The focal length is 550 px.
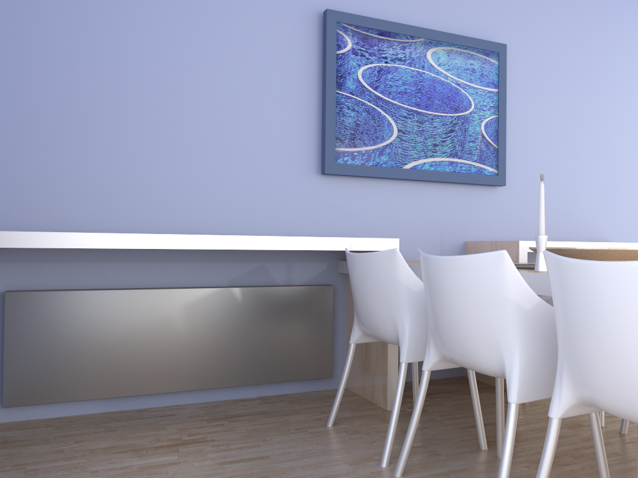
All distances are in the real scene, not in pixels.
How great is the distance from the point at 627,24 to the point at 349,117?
2.47m

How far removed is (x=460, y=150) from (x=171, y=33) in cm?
178

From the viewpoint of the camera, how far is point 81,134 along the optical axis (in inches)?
102

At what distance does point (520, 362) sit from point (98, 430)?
69.8 inches

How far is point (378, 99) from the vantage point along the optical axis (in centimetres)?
314

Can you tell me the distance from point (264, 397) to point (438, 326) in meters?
1.40

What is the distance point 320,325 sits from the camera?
117 inches

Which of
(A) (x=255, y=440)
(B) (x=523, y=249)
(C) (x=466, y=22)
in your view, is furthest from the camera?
(C) (x=466, y=22)

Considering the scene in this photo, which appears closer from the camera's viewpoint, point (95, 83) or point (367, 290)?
point (367, 290)

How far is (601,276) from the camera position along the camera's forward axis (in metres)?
1.19

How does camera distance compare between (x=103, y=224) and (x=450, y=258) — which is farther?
(x=103, y=224)

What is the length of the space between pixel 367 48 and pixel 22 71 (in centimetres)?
176

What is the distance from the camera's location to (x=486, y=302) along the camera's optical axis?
5.24 feet

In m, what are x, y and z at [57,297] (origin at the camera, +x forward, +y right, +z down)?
(2.46, -1.17, 0.26)

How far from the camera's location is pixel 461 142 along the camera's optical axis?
3362 millimetres

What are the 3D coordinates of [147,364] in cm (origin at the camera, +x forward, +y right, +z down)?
(262, -81, 59)

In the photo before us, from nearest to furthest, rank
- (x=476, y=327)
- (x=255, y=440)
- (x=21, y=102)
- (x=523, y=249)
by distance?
(x=476, y=327), (x=255, y=440), (x=21, y=102), (x=523, y=249)

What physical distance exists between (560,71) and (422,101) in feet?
3.99

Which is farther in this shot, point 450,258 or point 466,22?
point 466,22

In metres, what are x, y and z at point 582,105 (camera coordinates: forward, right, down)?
(3.86, 1.84, -0.93)

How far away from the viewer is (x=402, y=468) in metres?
1.91

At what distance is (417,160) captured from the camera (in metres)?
3.24

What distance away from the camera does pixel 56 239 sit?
212 centimetres
